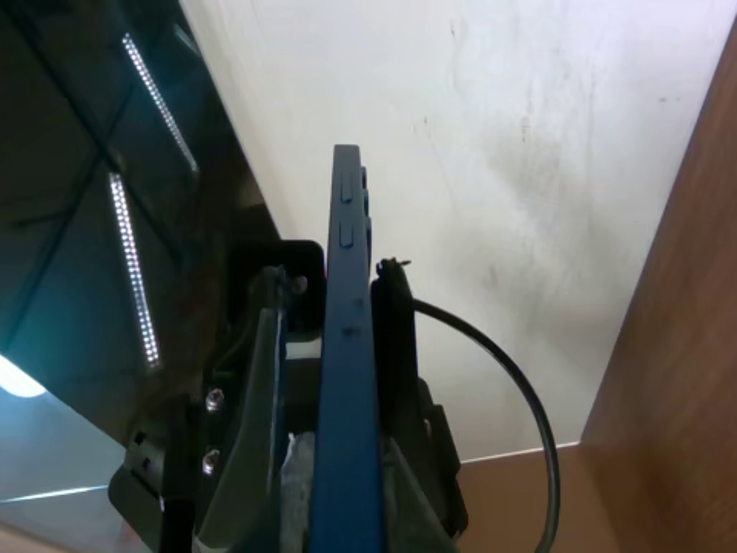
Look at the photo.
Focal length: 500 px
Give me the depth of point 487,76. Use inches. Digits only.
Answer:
15.4
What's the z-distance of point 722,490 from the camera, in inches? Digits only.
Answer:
19.5
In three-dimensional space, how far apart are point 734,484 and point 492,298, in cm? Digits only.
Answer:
29.0
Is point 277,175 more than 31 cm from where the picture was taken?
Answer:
Yes
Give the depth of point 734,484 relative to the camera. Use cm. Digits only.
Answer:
47.3
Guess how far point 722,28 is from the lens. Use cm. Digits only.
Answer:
37.4
